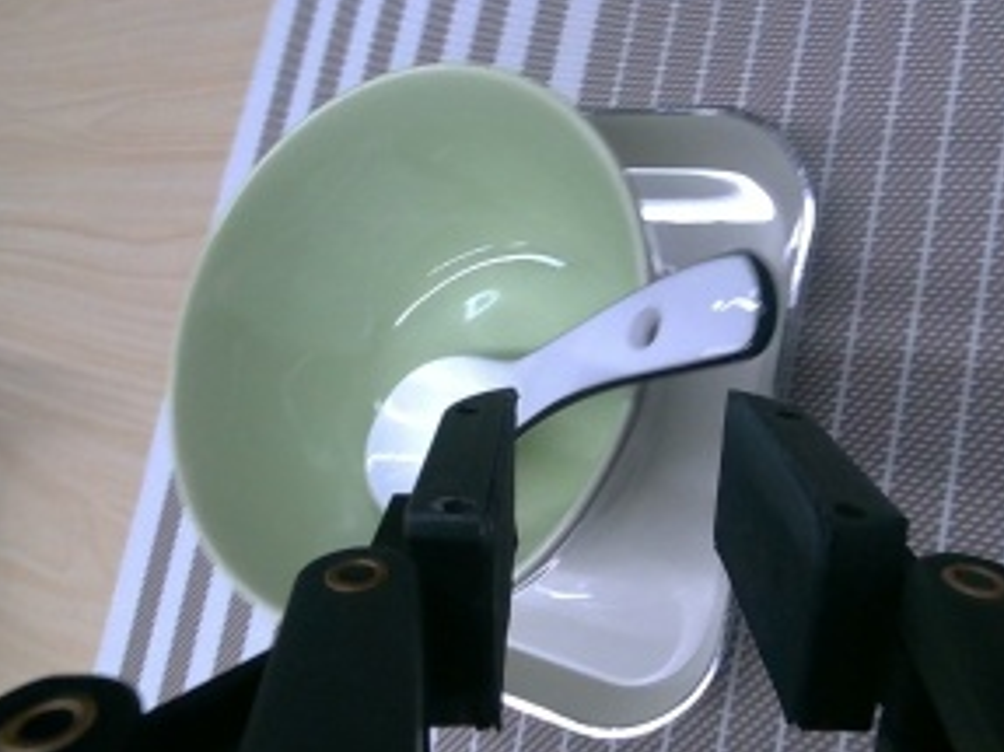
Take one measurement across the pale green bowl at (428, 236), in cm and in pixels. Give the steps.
True span ≈ 12.0 cm
Edge pixels: (178, 481), (569, 110)
Span in pixels = sqrt((569 - 178)^2 + (481 - 110)^2) = 539 px
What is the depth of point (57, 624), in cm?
29.3
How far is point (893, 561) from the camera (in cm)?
7.2
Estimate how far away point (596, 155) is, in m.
0.14
